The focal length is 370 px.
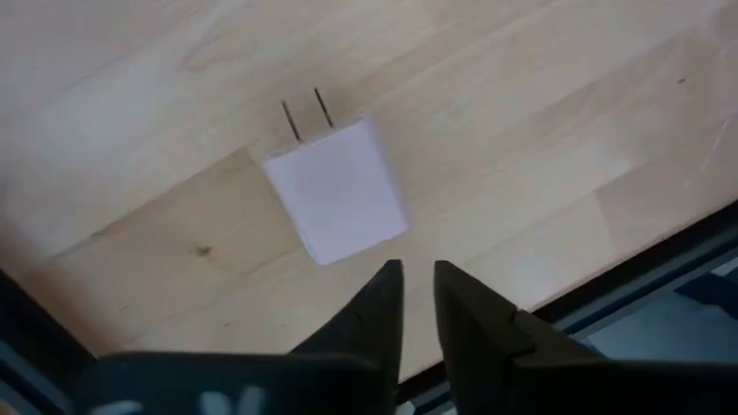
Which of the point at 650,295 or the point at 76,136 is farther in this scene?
the point at 650,295

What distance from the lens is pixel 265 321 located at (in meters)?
0.164

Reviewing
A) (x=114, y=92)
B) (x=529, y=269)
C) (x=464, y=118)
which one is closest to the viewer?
(x=114, y=92)

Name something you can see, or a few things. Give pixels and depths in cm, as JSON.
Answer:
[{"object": "white plug-in charger", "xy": [337, 190], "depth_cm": 12.6}]

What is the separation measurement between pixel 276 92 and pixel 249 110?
0.039ft

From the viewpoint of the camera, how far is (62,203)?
0.135m

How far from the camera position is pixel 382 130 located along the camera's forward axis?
0.150m

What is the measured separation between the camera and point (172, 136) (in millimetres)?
136

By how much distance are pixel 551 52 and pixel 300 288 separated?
146 millimetres

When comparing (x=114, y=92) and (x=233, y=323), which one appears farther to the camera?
(x=233, y=323)

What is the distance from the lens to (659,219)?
0.631ft

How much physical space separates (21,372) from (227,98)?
12.7cm

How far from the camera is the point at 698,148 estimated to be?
0.184 m

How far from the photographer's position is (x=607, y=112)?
0.168 metres

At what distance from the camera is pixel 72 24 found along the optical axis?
0.394 feet

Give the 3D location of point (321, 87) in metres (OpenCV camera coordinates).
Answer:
(-0.019, -0.047, 0.141)

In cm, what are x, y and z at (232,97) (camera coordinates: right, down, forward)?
(-5.1, -4.2, 13.6)

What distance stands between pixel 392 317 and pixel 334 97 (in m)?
0.098
